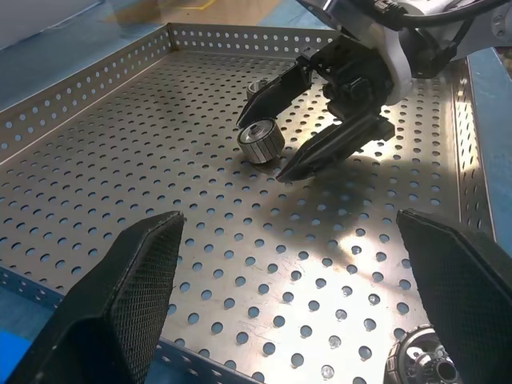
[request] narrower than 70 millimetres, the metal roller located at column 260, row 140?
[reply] Yes
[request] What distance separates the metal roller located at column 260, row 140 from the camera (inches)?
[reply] Around 9.8 inches.
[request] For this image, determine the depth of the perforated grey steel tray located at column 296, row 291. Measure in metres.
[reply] Looks like 0.174 metres.
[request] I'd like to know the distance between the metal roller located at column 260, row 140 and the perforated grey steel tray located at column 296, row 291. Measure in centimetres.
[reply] Close to 12.4 centimetres.
